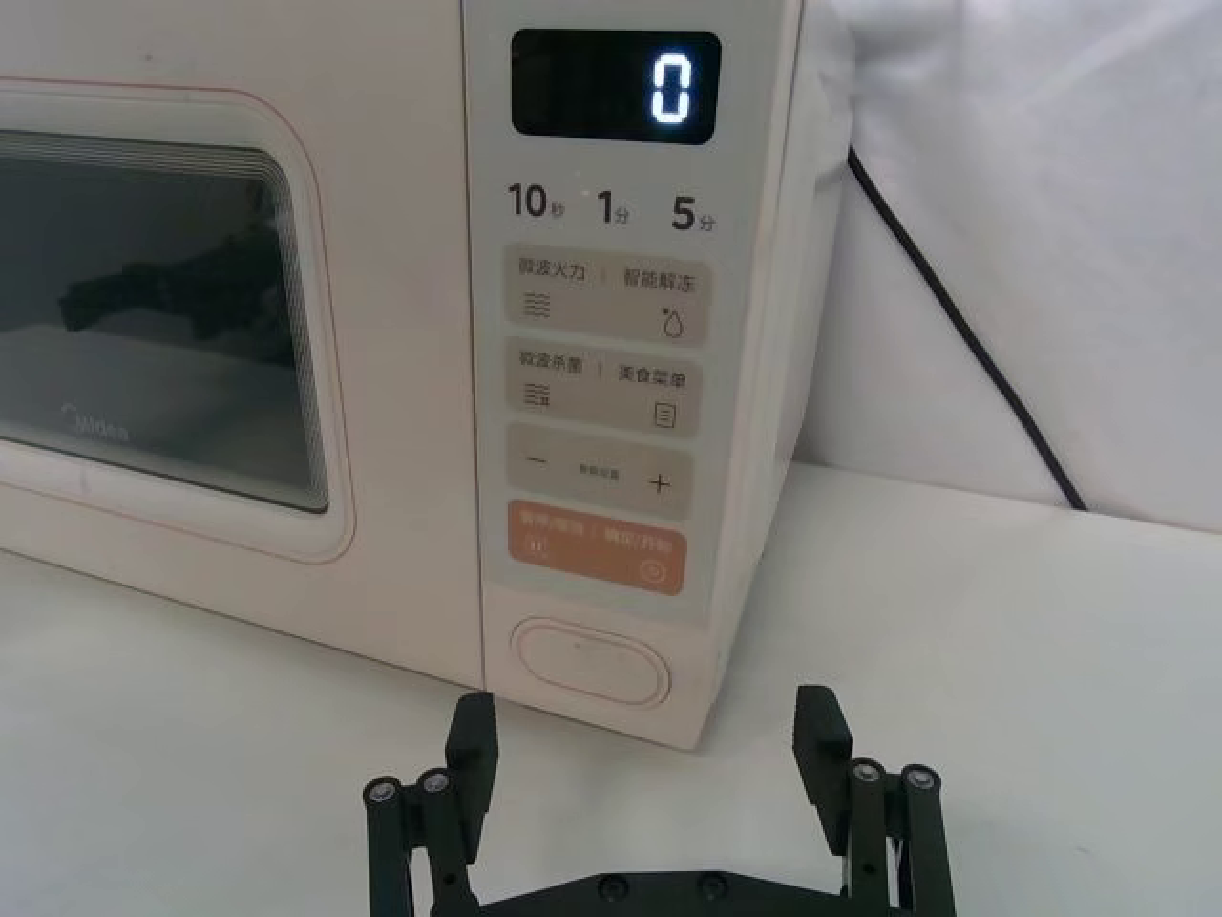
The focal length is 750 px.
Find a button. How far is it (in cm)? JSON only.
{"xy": [592, 661], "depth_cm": 25.7}
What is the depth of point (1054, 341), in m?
0.439
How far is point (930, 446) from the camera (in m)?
0.495
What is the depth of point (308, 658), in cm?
31.7
